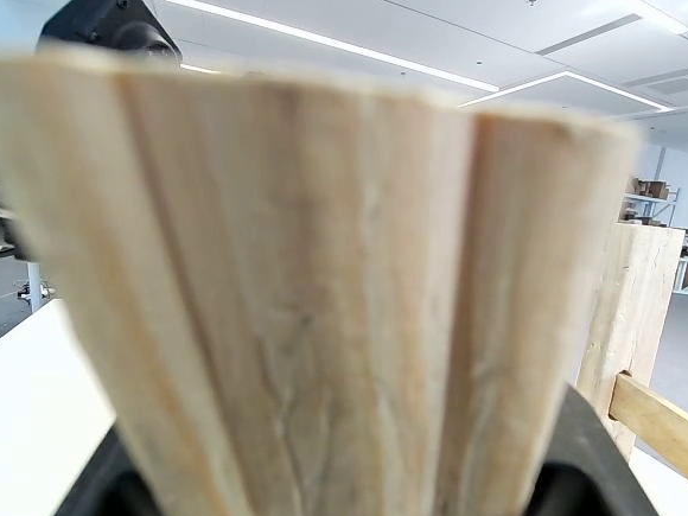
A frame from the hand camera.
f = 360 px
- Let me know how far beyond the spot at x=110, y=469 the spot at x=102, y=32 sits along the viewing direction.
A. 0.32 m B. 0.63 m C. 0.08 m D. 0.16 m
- D. 0.16 m
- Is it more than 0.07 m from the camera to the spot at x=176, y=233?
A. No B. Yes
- A. No
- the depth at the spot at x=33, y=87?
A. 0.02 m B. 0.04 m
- B. 0.04 m
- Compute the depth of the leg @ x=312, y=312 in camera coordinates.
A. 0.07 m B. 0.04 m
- B. 0.04 m
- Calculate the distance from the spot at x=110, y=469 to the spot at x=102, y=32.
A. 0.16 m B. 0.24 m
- B. 0.24 m
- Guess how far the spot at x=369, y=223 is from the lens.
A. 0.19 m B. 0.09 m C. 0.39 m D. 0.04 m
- D. 0.04 m
